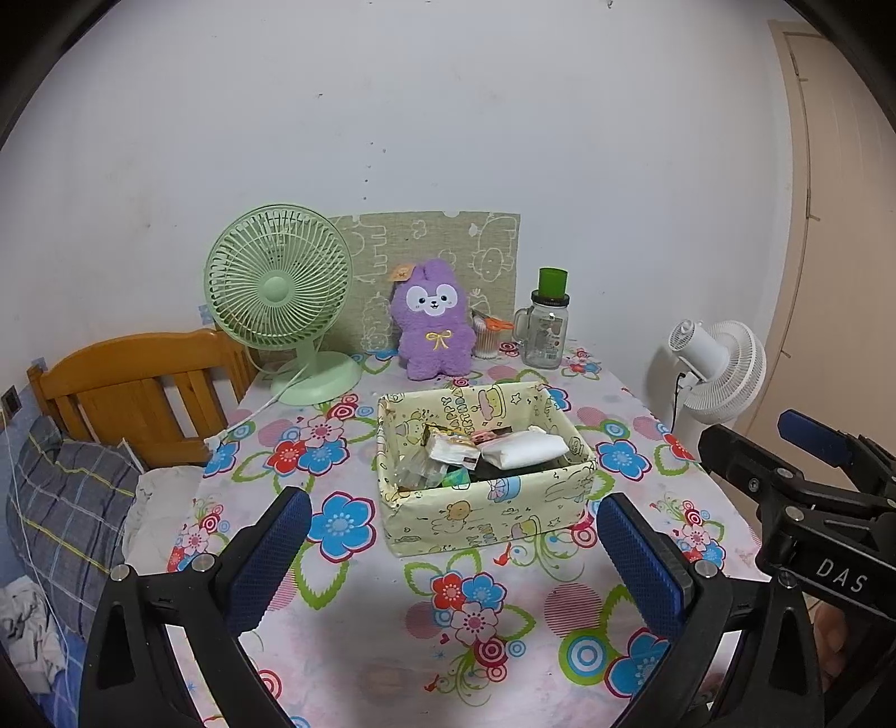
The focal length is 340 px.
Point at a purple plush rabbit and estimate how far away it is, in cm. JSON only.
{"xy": [432, 325], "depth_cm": 58.6}
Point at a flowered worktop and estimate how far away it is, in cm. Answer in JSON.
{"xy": [359, 628], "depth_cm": 24.4}
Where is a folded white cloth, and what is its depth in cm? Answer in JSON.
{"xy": [525, 448], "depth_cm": 31.4}
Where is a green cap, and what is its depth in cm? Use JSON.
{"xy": [553, 283], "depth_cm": 57.2}
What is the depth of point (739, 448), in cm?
18.9
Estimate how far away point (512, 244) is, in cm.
65.1
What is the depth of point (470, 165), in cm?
55.4
